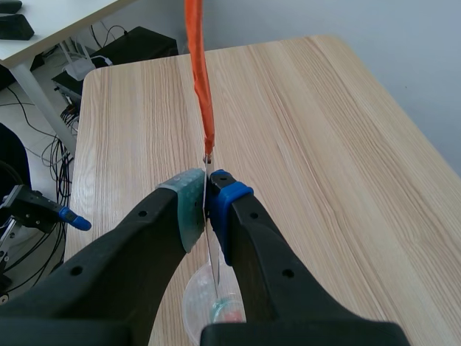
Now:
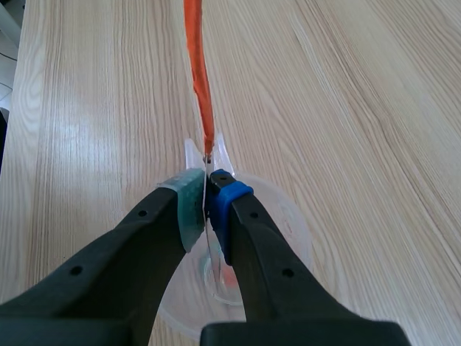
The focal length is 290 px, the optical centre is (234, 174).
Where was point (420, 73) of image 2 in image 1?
[365, 176]
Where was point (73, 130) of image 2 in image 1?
[117, 202]
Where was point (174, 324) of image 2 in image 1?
out of view
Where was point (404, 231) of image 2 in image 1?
[346, 292]
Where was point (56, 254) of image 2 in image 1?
hidden
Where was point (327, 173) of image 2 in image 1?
[296, 247]
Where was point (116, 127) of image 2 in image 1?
hidden
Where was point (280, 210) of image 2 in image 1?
hidden
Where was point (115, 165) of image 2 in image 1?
hidden
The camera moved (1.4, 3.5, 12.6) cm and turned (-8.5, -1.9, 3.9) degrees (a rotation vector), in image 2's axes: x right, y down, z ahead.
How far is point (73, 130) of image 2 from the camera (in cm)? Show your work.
Same point in image 1: (117, 202)
Lens distortion: small
Corrected for the turn = (117, 202) rotated by (8.5, 1.9, -3.9) degrees = (129, 166)
Disparity in x = 129 - 73 = 56 px
Pixels from centre = 129 - 234 = -105 px
Depth = (focal length * move right - pixels from centre * move ahead) / disparity = (290 * 1.4 - (-105) * 12.6) / 56 = (406 - (-1323)) / 56 = 1729 / 56 = 30.9 cm
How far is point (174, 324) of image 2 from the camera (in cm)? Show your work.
Same point in image 1: out of view, so can't triangulate
Depth ~ 22.5 cm
